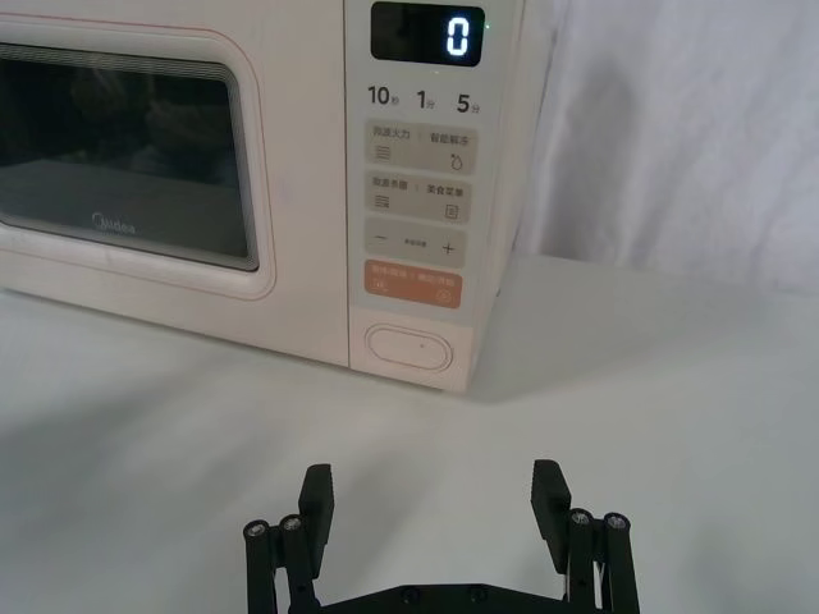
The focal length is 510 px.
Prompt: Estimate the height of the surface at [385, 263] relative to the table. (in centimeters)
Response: About 9.9 centimeters.

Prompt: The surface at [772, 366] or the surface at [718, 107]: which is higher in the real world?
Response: The surface at [718, 107].

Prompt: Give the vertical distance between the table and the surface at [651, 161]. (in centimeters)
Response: About 9.4 centimeters.

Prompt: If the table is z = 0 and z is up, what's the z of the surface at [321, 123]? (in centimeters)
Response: About 17.3 centimeters.

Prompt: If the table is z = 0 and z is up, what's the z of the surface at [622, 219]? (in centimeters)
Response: About 2.6 centimeters.

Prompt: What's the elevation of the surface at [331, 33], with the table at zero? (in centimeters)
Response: About 21.5 centimeters.

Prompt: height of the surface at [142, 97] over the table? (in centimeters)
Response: About 17.4 centimeters.

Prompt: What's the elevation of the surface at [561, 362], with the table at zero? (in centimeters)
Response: About 0.0 centimeters.

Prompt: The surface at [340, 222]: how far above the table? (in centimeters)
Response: About 11.9 centimeters.

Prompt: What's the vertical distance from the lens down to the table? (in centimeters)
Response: About 23.4 centimeters.

